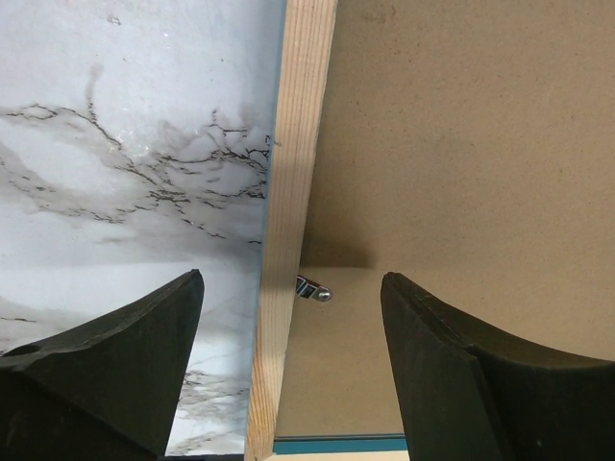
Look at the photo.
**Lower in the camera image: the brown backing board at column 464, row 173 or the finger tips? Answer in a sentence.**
The finger tips are lower in the camera image.

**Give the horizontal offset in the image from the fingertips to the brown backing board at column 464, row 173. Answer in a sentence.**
The side offset from the fingertips to the brown backing board at column 464, row 173 works out to 68 mm to the right.

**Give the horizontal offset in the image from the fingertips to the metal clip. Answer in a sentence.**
The side offset from the fingertips to the metal clip works out to 5 mm to the right.

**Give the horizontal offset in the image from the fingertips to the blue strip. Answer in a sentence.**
The side offset from the fingertips to the blue strip works out to 56 mm to the right.

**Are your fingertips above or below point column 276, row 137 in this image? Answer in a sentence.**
In the image, the fingertips are below point column 276, row 137.

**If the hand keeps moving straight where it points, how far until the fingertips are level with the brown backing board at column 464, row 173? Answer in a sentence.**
The along-axis distance from the fingertips to the brown backing board at column 464, row 173 works out to 33 mm.

